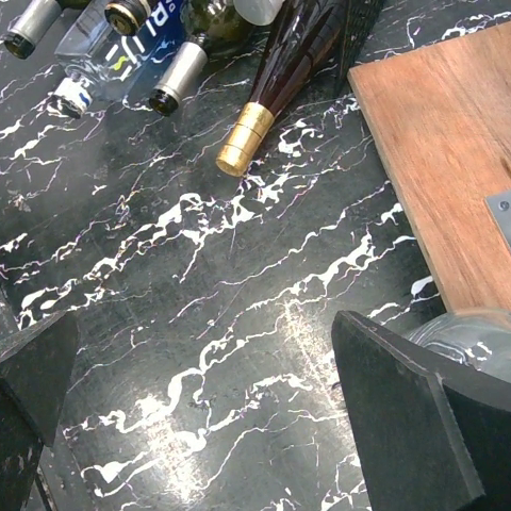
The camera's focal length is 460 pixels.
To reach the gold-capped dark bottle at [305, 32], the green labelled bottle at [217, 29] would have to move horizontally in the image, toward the right.
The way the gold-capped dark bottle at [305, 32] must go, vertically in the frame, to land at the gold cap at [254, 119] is down.
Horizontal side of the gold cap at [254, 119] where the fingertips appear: left
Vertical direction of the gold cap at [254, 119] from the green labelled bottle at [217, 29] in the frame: down
